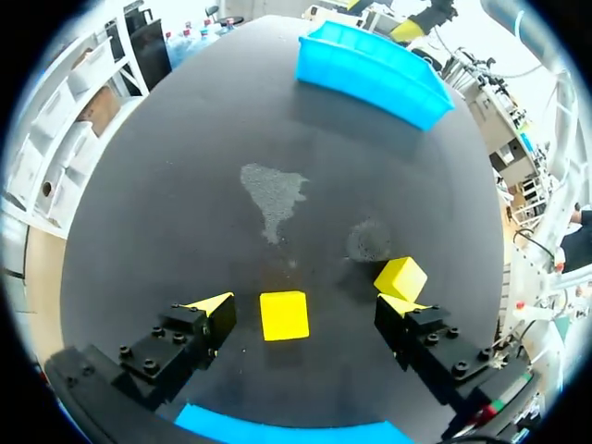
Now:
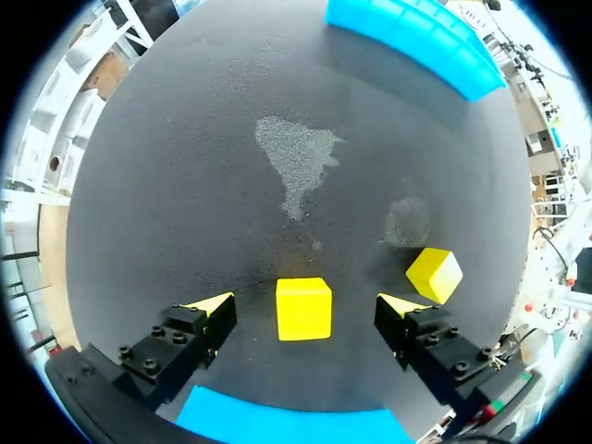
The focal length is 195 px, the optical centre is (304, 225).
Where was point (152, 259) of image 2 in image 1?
[151, 279]
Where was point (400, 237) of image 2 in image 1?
[364, 253]
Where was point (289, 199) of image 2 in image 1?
[267, 228]
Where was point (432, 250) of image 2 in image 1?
[395, 260]
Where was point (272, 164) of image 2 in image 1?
[253, 201]
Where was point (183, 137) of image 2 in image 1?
[181, 178]
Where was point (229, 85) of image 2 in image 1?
[218, 136]
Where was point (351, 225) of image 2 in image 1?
[320, 246]
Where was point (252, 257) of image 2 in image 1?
[238, 275]
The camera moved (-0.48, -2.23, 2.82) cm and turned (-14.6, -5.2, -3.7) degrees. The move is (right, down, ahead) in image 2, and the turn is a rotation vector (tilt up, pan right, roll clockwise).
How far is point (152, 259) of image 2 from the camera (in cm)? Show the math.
Same point in image 1: (151, 279)
Lens distortion: too large to triangulate
Estimated depth ≈ 11.3 cm
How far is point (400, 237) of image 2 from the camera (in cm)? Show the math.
Same point in image 1: (364, 253)
Lens distortion: too large to triangulate
Estimated depth ≈ 13.5 cm
